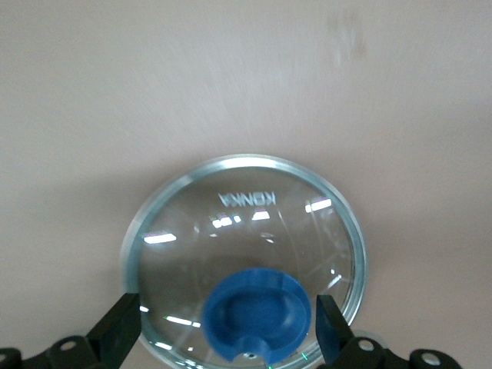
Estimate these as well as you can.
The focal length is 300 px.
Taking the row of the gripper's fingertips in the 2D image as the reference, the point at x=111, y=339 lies below it.
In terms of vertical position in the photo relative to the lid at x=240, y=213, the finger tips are further down.
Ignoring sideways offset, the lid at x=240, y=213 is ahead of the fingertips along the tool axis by 2 in.
